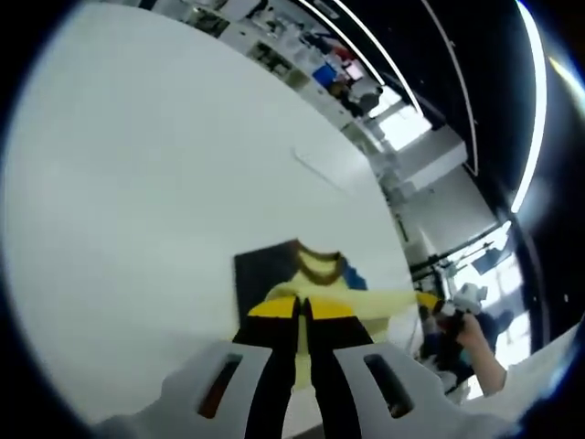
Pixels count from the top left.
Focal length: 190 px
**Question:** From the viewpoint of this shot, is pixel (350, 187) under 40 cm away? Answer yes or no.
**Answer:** No

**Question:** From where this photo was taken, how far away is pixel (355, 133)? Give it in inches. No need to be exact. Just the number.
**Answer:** 128

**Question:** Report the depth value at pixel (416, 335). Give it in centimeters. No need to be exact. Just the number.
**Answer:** 56

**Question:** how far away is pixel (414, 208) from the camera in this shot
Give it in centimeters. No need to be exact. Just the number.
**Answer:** 463

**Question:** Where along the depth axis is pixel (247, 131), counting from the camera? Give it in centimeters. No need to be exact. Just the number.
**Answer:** 39

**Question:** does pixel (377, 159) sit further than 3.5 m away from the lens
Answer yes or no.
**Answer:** No

